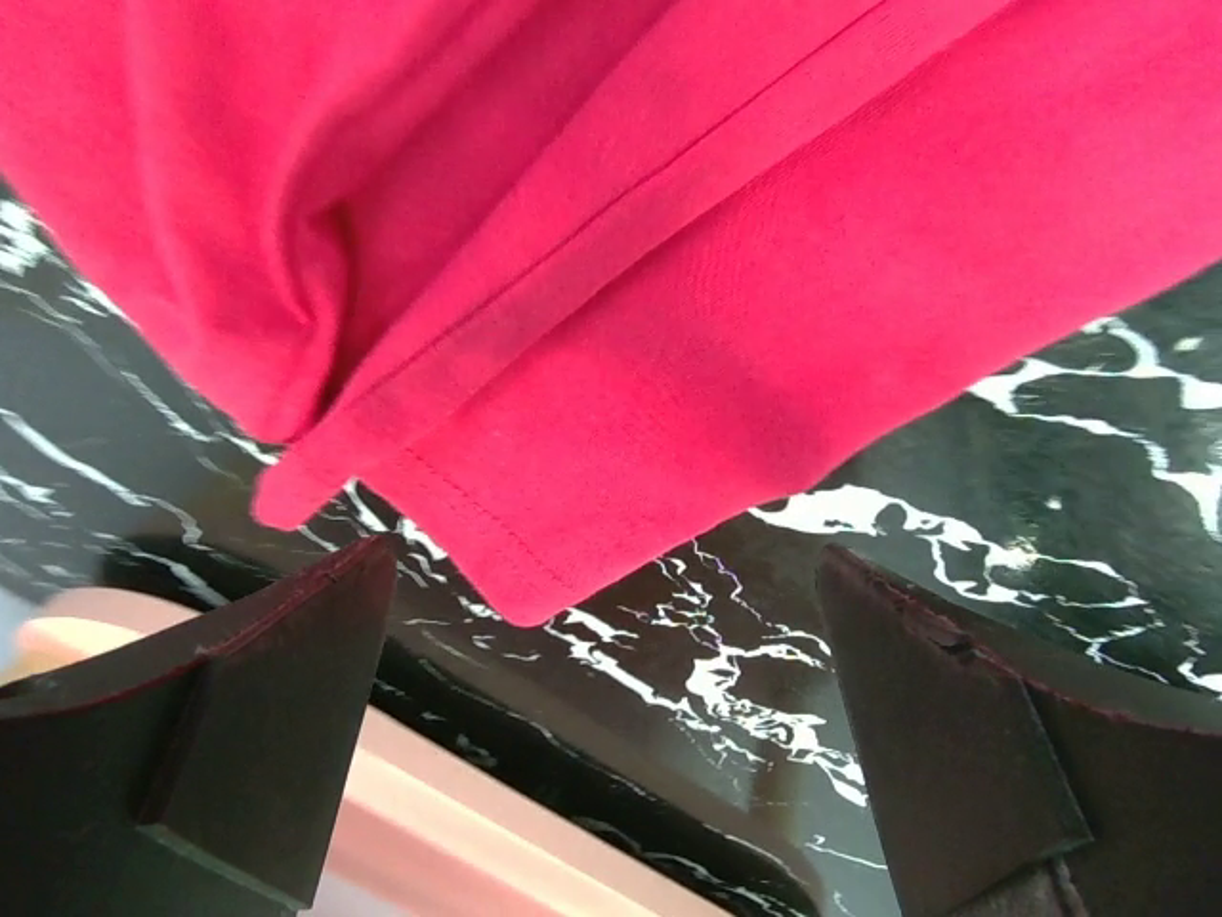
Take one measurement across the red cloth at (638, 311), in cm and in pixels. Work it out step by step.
Physical span ≈ 18.6 cm
Edge pixels: (126, 311), (1116, 311)
Apparent span = 1116 - 126 = 990 px
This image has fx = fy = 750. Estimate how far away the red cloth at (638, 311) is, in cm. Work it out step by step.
Distance = focal length × physical span / apparent span = 750 × 18.6 / 990 = 14.1 cm
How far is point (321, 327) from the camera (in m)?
0.157
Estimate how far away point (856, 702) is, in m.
0.127
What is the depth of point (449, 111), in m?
0.130
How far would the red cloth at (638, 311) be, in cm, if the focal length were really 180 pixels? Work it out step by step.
Distance = focal length × physical span / apparent span = 180 × 18.6 / 990 = 3.4 cm
